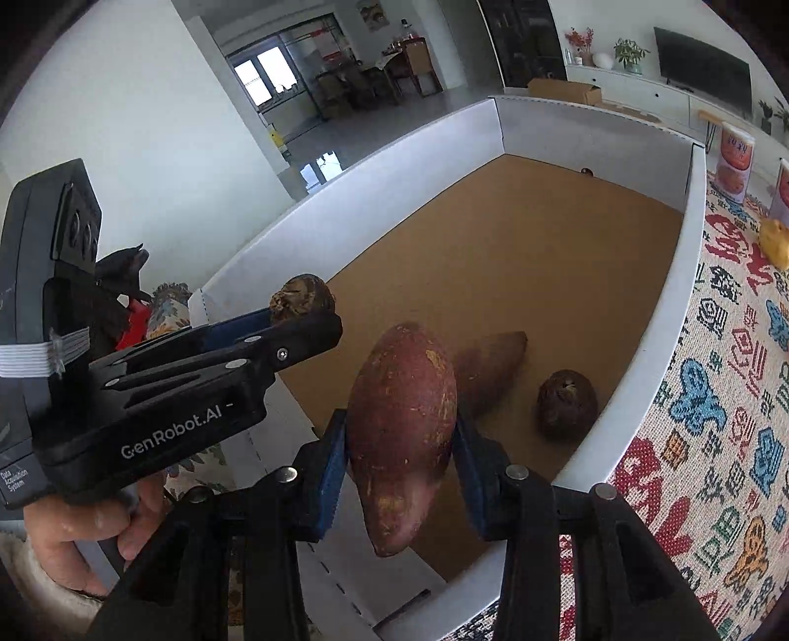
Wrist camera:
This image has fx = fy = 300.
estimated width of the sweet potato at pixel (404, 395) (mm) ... 35
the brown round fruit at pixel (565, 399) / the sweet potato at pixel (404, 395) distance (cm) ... 11
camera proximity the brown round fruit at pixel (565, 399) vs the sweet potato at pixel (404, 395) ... sweet potato
